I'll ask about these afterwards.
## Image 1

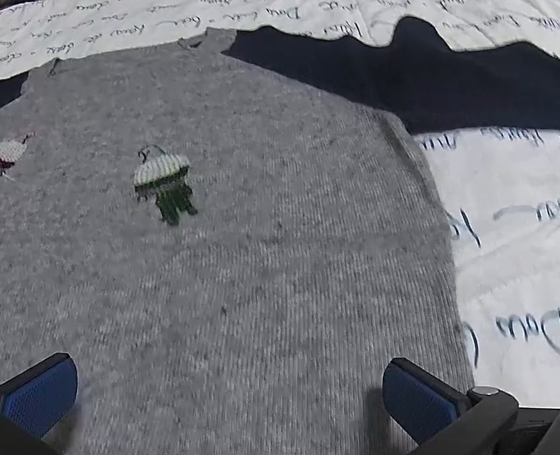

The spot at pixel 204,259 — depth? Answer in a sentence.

The scene depth at the spot at pixel 204,259 is 21.6cm.

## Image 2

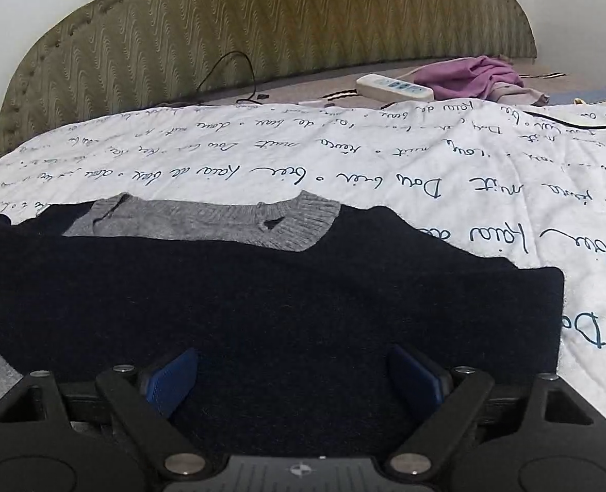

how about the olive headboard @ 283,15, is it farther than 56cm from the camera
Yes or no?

Yes

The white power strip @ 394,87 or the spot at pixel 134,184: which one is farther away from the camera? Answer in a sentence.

Of the pair the white power strip @ 394,87 and the spot at pixel 134,184, the one farther out is the white power strip @ 394,87.

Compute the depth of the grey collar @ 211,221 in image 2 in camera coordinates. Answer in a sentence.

From the lens, the grey collar @ 211,221 in image 2 is about 24.4cm away.

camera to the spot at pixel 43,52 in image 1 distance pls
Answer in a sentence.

Relative to the camera, the spot at pixel 43,52 in image 1 sits at a depth of 45.3cm.

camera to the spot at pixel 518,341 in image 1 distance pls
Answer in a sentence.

From where the picture was taken, the spot at pixel 518,341 in image 1 is about 17.1cm away.

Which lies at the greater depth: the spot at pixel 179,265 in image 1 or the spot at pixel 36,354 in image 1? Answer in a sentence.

For the spot at pixel 179,265 in image 1 versus the spot at pixel 36,354 in image 1, the deeper object is the spot at pixel 179,265 in image 1.

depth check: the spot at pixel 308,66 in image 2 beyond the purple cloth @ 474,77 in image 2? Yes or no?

Yes

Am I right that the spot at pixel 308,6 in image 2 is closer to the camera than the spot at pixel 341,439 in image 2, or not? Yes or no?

No

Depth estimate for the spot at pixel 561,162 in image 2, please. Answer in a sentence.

The estimated depth of the spot at pixel 561,162 in image 2 from the camera is 27.7cm.

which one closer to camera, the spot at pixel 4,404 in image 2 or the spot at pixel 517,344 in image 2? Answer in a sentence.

Looking at the spot at pixel 4,404 in image 2 and the spot at pixel 517,344 in image 2, the camera sits closer to the spot at pixel 4,404 in image 2.

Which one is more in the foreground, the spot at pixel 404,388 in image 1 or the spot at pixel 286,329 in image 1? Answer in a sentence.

Between the spot at pixel 404,388 in image 1 and the spot at pixel 286,329 in image 1, the one closer to the camera is the spot at pixel 404,388 in image 1.

